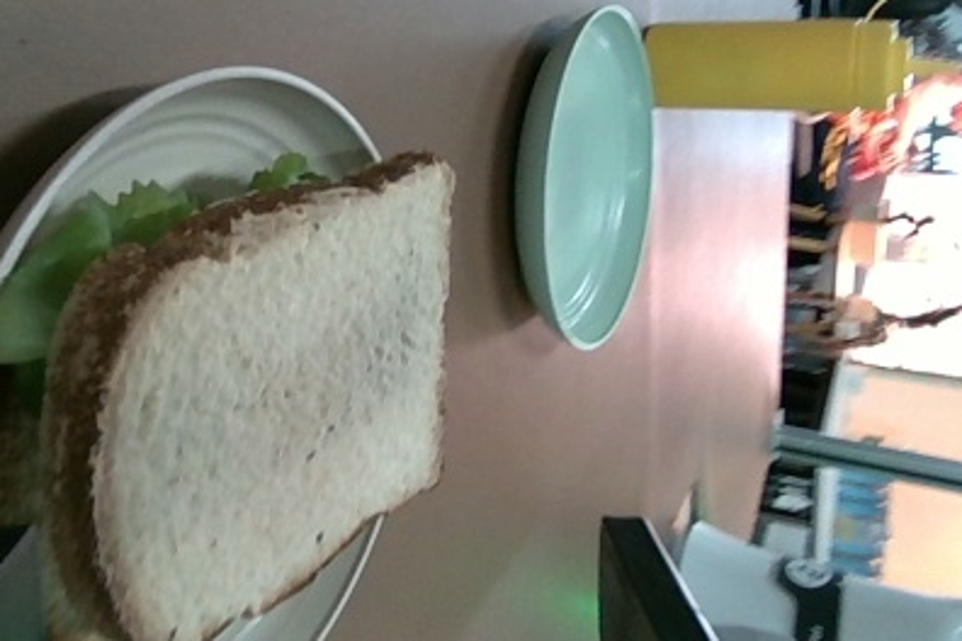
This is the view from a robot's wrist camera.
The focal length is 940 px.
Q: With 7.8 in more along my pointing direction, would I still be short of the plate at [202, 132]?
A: No
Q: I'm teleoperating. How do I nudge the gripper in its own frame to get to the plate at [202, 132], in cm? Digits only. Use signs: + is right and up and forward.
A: -4.3, 6.8, 11.6
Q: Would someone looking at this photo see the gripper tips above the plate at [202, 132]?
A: No
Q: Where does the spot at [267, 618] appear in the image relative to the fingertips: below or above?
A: Below
